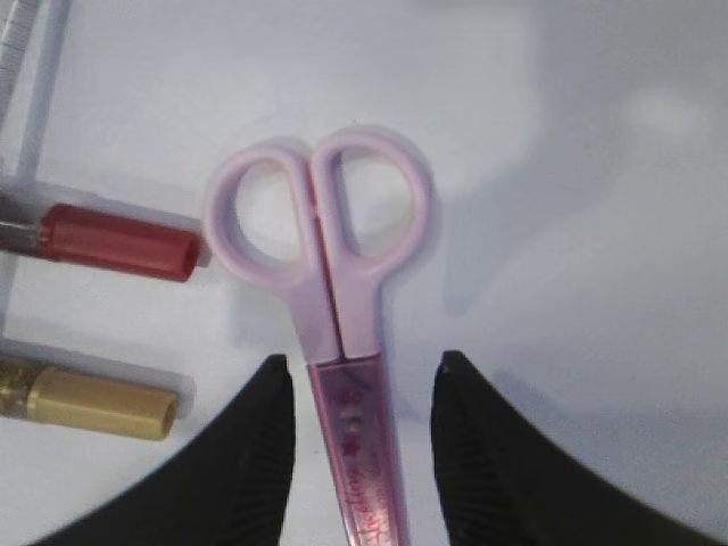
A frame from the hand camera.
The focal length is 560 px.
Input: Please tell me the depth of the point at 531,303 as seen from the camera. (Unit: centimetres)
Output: 13.9 cm
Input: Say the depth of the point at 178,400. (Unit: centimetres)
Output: 14.7 cm
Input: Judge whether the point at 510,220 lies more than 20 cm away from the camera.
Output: no
